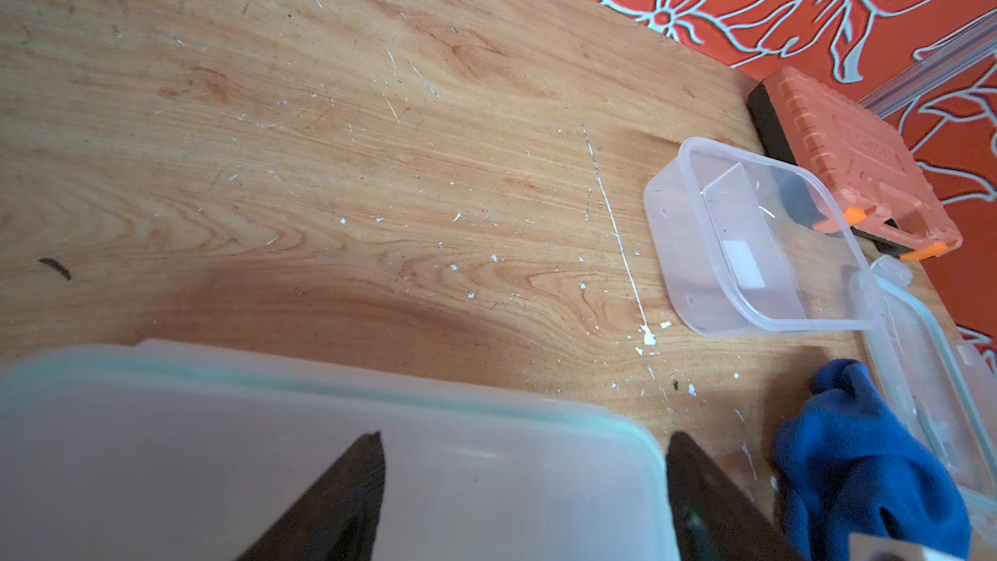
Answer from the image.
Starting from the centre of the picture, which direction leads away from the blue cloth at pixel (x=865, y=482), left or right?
Left.
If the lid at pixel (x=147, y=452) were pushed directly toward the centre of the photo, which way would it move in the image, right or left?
Right.
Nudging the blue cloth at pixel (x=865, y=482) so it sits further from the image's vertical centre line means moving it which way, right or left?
Right.
